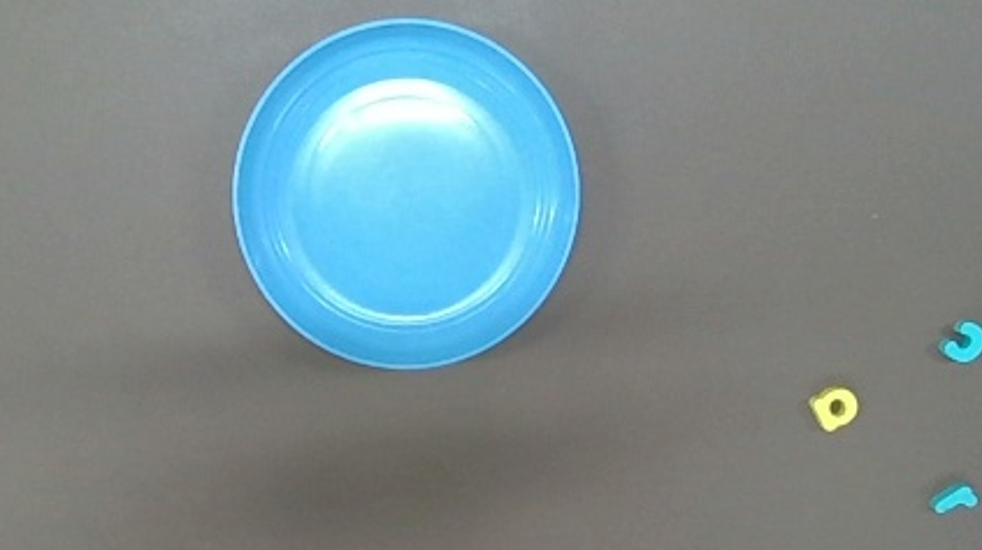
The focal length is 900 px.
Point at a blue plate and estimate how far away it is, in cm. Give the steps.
Location: (409, 193)
Opposite edges: (233, 194), (581, 194)
Size in the image = 581 − 233 = 348 px
Real size ≈ 20.0 cm
Depth = focal length × real size ÷ size in the image = 900 × 20.0 ÷ 348 = 51.7 cm
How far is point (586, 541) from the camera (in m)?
0.589
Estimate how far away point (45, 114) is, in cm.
52.4
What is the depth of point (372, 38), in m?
0.501
